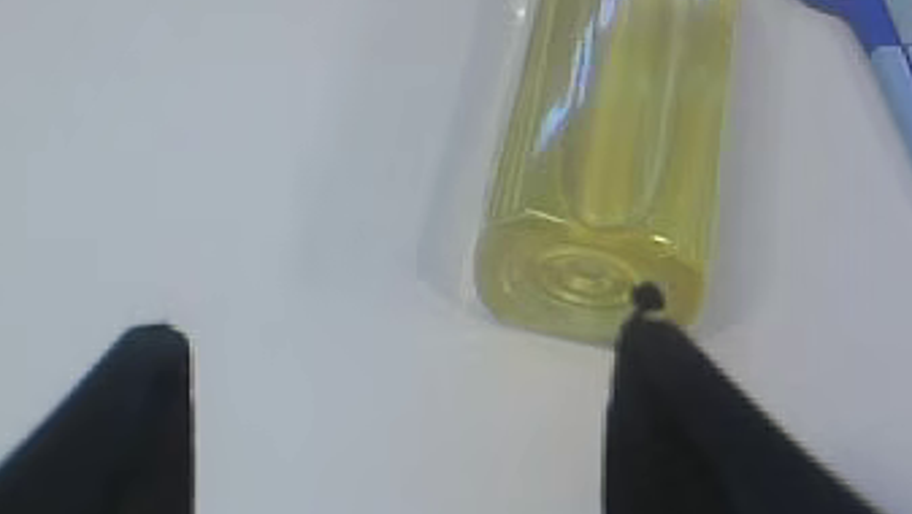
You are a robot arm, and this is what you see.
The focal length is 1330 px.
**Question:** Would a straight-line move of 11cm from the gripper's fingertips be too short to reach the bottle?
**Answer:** Yes.

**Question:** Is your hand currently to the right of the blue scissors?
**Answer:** No.

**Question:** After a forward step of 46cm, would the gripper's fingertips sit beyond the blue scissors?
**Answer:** Yes.

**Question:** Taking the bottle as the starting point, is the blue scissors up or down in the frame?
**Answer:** Up.

